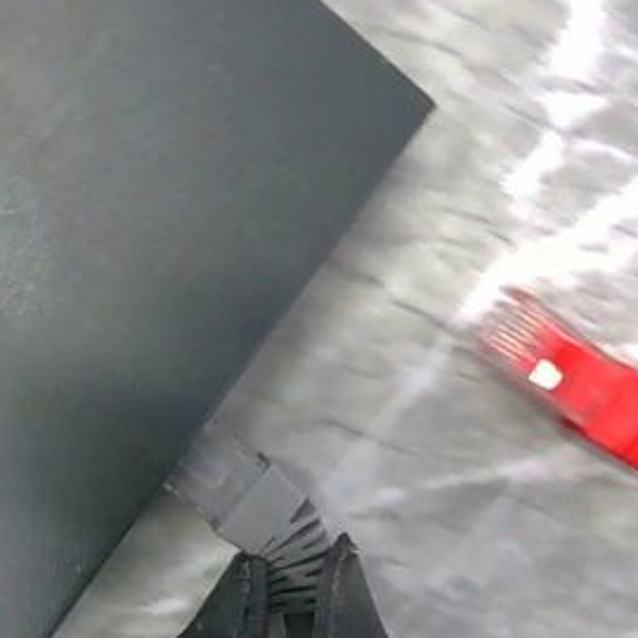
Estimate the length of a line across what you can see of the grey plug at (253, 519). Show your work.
True size ≈ 1.4 cm
Endpoints: (228, 542), (301, 478)
Apparent size = √((301 - 228)² + (542 - 478)²) = 97 px
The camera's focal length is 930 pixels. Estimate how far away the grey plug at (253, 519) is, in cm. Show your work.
Distance from the camera = focal length · true size / apparent size = 930 · 1.4 / 97 = 13.4 cm
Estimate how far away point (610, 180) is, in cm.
15.5
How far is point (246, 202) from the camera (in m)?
0.12
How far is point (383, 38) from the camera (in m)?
0.14
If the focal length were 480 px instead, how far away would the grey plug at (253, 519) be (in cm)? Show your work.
Distance from the camera = focal length · true size / apparent size = 480 · 1.4 / 97 = 6.9 cm
